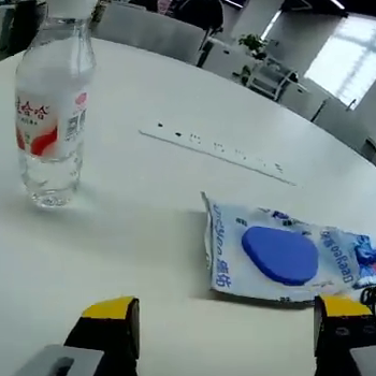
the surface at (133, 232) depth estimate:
20.2 cm
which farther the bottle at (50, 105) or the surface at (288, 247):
The surface at (288, 247)
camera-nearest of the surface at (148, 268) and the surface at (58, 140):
The surface at (58, 140)
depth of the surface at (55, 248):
16.1 cm
